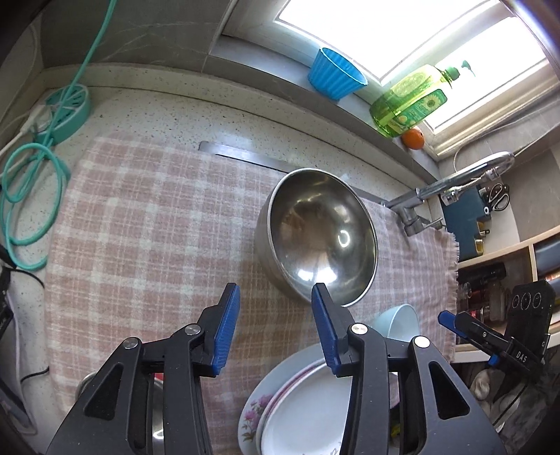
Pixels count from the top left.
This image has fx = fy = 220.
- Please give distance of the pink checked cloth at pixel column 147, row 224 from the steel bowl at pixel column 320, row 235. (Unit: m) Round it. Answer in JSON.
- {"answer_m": 0.19}
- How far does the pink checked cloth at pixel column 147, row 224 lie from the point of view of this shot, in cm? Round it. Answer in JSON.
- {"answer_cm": 19}
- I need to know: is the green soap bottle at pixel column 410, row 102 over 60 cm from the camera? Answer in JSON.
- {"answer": false}
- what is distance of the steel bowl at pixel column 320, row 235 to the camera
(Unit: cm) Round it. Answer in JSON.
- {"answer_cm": 24}
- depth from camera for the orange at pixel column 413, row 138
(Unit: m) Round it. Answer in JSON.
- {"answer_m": 0.43}
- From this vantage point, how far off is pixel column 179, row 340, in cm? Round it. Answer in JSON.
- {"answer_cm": 7}
